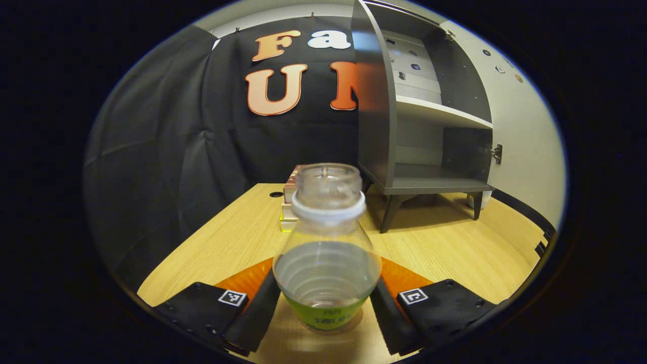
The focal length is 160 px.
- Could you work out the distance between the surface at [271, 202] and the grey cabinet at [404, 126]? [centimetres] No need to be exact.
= 60
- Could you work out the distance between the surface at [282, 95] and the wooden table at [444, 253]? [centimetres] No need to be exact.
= 93
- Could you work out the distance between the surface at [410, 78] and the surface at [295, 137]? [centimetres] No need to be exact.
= 62
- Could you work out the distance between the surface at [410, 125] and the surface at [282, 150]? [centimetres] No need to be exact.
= 59
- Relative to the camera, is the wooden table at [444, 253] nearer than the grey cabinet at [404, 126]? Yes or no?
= Yes.
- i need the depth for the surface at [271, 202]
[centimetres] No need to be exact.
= 59
